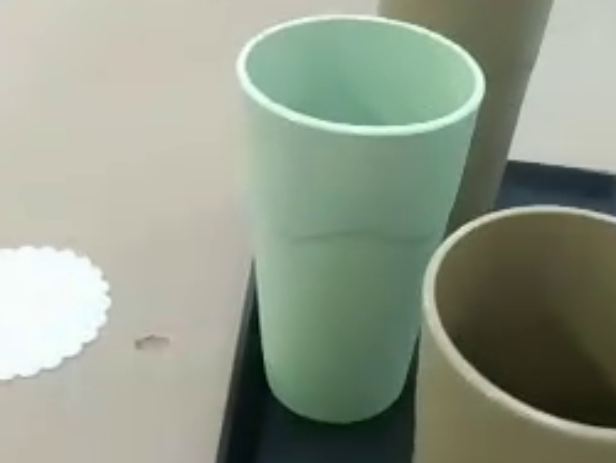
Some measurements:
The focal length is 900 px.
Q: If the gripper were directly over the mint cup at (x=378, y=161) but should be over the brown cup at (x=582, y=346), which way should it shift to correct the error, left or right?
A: right
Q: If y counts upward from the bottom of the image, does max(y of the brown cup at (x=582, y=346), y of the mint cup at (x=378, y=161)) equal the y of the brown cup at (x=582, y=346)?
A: no
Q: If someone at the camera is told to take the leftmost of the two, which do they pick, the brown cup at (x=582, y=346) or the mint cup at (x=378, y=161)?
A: the mint cup
